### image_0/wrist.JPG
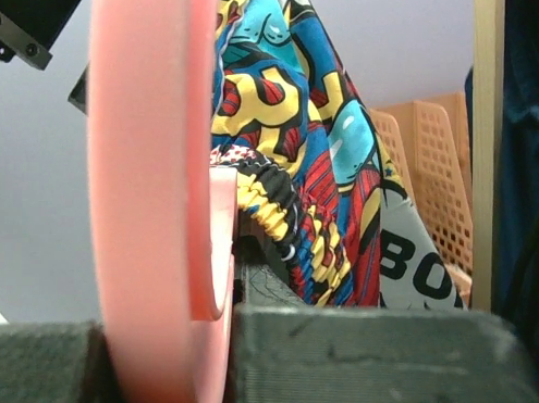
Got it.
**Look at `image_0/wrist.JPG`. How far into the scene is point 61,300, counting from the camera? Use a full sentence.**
From where the picture was taken, point 61,300 is about 67.4 centimeters away.

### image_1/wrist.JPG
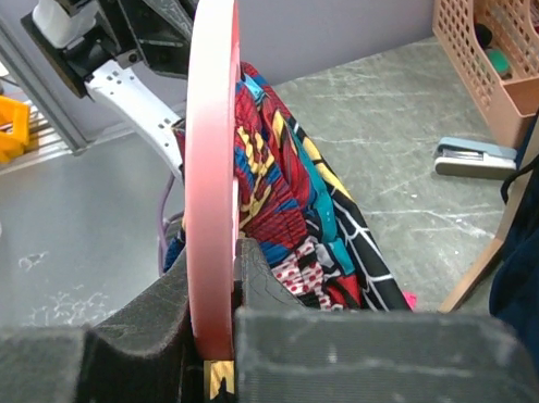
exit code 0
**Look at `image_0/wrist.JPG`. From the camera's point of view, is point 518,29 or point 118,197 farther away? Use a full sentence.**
Comparing point 118,197 with point 518,29, the object at greater depth is point 518,29.

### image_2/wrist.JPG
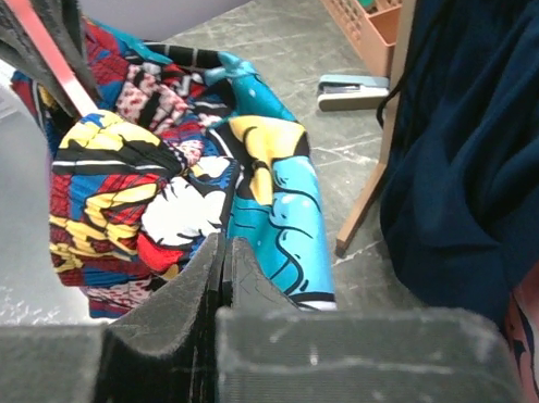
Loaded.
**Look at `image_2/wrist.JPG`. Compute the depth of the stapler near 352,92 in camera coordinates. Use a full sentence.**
Seen from the camera, the stapler near 352,92 lies at a depth of 68.3 centimeters.

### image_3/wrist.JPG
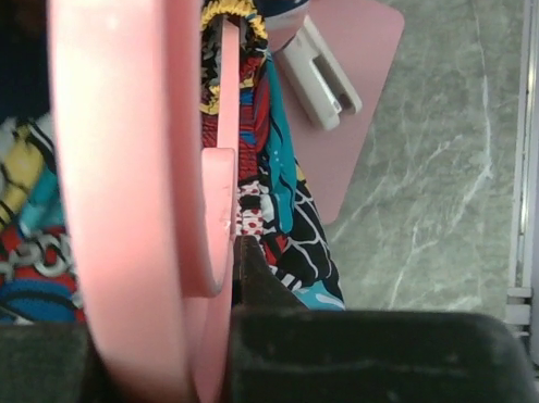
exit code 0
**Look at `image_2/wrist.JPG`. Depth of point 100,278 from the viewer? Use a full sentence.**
The distance between the lens and point 100,278 is 17.9 centimeters.

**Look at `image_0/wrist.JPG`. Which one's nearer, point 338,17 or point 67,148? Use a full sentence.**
Between point 338,17 and point 67,148, the one closer to the camera is point 67,148.

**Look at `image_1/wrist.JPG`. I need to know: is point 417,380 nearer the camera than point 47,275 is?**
yes

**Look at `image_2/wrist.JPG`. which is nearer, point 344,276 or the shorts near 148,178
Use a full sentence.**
Comparing how far point 344,276 and the shorts near 148,178 are from the camera, the nearer is the shorts near 148,178.

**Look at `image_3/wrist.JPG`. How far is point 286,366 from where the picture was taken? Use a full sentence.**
Looking through the camera, point 286,366 is about 3.2 centimeters away.

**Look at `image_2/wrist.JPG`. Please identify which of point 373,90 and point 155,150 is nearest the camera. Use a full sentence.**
Out of point 373,90 and point 155,150, closest to the camera is point 155,150.

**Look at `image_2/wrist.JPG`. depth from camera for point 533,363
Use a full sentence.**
Along the camera's viewing axis, point 533,363 is 39.0 centimeters out.

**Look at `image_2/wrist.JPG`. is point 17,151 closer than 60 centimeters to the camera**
no

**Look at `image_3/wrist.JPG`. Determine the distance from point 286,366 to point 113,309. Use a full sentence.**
Going straight from point 286,366 to point 113,309 covers 1.6 centimeters.

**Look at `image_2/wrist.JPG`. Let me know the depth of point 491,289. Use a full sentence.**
The estimated depth of point 491,289 from the camera is 33.4 centimeters.

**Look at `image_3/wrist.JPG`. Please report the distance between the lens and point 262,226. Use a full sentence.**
From the lens, point 262,226 is about 19.5 centimeters away.

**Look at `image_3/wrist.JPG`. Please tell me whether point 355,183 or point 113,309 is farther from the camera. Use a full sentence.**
From the camera's viewpoint, the farther of point 355,183 and point 113,309 is point 355,183.

